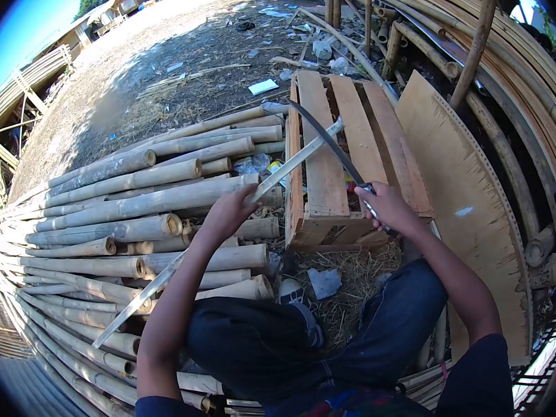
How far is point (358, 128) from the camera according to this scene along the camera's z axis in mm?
542

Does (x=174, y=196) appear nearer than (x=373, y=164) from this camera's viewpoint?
No

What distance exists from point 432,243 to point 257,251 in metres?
0.462

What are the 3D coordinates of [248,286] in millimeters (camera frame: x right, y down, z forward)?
(-73, 194, 507)

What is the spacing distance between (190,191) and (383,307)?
0.616 meters

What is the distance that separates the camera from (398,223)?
0.318 m

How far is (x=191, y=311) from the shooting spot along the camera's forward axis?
303 mm

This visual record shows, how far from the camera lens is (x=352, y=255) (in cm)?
71.3

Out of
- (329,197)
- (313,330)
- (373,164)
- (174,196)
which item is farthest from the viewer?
(174,196)

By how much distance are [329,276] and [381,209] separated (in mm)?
427

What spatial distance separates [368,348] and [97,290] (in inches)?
32.10

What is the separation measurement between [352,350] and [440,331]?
543mm

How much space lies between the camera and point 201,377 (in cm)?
40.9

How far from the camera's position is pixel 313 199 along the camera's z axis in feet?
1.440

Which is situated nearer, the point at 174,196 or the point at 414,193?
the point at 414,193

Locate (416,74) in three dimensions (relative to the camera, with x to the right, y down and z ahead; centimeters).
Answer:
(61.1, -58.9, 65.3)

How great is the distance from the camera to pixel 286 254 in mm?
813

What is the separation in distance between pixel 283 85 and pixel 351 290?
4.164 feet

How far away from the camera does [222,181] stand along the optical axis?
2.039ft

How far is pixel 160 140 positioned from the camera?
1024mm

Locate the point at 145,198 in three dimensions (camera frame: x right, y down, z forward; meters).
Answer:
(-0.481, -0.034, 0.666)

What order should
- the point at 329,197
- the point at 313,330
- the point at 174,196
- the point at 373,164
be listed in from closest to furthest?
1. the point at 329,197
2. the point at 373,164
3. the point at 313,330
4. the point at 174,196
